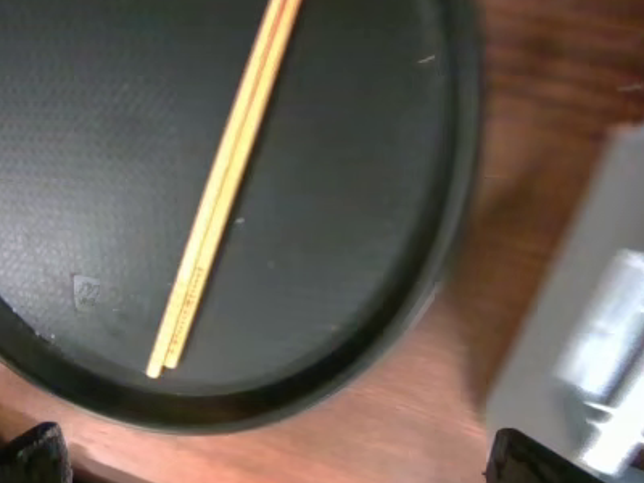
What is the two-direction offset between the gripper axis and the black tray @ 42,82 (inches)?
Move 5.3 inches left and 1.6 inches up.
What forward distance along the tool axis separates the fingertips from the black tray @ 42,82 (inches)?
Something like 9.4 inches.
